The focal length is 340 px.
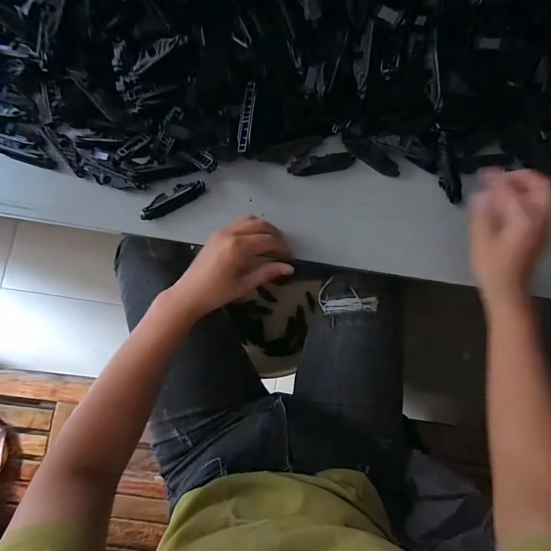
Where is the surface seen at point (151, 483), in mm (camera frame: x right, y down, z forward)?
(-223, 382, 644)

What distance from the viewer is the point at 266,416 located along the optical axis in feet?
1.44

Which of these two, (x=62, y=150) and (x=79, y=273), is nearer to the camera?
(x=62, y=150)

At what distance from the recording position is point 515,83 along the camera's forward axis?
1.232 ft

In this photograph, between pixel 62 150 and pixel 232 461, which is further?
pixel 62 150

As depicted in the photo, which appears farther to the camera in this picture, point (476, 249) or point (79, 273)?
point (79, 273)

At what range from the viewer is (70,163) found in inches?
17.11

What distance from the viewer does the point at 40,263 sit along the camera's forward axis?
3.845 ft

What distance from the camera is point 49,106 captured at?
0.44 metres

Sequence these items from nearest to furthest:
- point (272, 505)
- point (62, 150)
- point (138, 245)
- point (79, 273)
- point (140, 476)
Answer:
point (272, 505) → point (62, 150) → point (138, 245) → point (140, 476) → point (79, 273)

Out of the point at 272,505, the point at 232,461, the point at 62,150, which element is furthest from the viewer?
the point at 62,150

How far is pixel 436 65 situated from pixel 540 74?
0.429 ft

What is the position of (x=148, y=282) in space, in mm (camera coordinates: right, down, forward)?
(-182, 10, 519)

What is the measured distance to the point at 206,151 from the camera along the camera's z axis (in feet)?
1.33

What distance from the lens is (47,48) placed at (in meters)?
0.42

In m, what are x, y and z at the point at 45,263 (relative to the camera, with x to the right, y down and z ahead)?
(-0.734, -0.039, 1.178)

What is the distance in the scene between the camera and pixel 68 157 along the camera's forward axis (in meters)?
0.43

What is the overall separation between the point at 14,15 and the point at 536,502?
2.368ft

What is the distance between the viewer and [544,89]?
0.37m

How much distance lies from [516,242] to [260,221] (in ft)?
0.85

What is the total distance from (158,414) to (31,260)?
36.36 inches

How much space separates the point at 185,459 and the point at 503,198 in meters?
0.50

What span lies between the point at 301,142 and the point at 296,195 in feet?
0.21
